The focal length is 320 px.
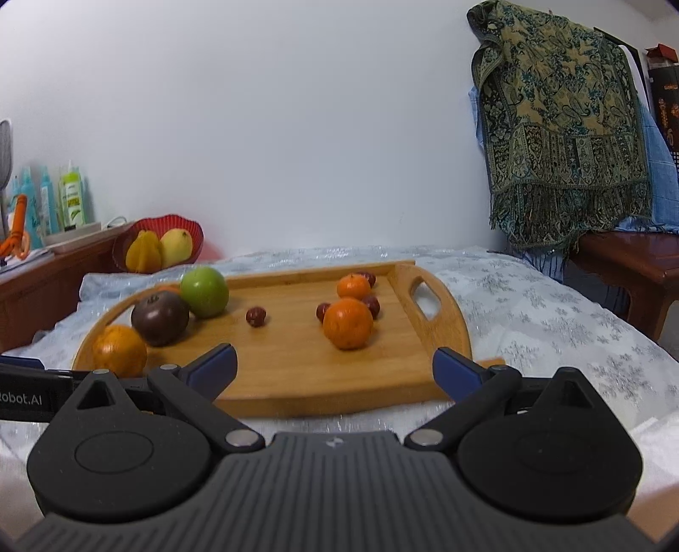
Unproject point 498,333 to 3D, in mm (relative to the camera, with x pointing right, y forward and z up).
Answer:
(158, 276, -61)

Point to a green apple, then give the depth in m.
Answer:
(205, 292), 0.328 m

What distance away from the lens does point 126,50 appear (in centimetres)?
60.3

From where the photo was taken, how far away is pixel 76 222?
606 mm

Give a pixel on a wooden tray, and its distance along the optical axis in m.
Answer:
(297, 374), 0.238 m

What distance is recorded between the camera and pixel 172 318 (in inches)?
11.13

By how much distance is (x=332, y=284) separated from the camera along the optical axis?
0.413 meters

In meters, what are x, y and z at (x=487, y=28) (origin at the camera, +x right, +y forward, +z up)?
(0.382, 0.553, 0.612)

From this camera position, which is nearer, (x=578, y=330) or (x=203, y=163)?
(x=578, y=330)

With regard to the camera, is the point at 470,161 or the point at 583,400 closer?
the point at 583,400

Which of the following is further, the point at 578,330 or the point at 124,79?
the point at 124,79

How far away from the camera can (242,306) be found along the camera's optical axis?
369 millimetres

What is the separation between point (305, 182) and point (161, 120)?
17.31 inches

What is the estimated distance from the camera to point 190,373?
0.302ft

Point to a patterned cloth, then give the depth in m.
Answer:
[560,123], 0.571 m

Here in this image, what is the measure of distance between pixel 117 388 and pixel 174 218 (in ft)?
2.475

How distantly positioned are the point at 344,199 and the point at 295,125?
0.714ft

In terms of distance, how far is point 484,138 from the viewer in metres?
0.661

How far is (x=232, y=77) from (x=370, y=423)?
79.5 centimetres

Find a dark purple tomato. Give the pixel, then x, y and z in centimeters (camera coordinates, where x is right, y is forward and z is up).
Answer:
(160, 317), at (-17.4, 27.5, -4.6)

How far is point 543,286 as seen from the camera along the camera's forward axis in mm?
377

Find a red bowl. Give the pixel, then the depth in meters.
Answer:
(159, 244), 0.568 meters
